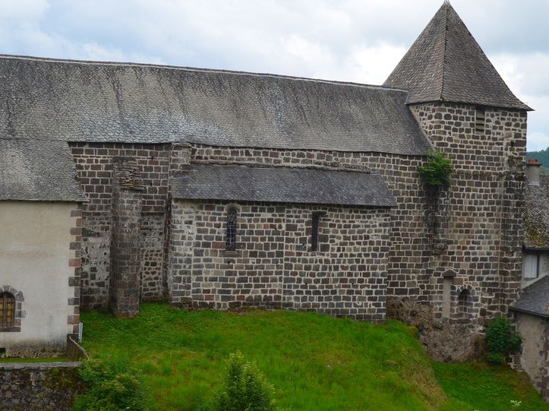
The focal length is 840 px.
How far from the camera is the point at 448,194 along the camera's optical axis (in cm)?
3433

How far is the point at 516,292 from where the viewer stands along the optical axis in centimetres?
3496

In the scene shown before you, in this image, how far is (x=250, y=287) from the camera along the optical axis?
30021mm

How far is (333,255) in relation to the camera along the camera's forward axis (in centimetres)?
3127

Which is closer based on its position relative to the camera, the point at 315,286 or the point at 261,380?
the point at 261,380

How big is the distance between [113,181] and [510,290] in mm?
17015

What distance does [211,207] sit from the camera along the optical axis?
29367 millimetres

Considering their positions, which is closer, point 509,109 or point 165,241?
point 165,241

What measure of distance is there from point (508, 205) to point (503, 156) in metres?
2.04

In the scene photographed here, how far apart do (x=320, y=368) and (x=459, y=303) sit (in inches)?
410

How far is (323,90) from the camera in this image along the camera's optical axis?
35.3 metres

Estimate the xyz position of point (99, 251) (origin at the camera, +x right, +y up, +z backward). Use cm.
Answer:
(-605, -160, -2884)

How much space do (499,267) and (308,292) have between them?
362 inches

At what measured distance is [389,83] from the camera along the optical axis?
3801 centimetres

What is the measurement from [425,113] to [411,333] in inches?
359

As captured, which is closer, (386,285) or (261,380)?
(261,380)

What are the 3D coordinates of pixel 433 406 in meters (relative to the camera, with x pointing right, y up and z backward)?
(5.12, -6.49, -27.13)

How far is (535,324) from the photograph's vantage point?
110ft

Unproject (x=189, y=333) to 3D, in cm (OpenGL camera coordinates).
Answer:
(-275, -413, -2700)

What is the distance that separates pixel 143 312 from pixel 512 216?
52.7 ft

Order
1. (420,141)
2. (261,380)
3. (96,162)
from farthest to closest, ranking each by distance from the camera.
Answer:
1. (420,141)
2. (96,162)
3. (261,380)

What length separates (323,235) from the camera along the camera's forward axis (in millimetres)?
31097

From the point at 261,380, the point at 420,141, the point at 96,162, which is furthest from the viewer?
the point at 420,141
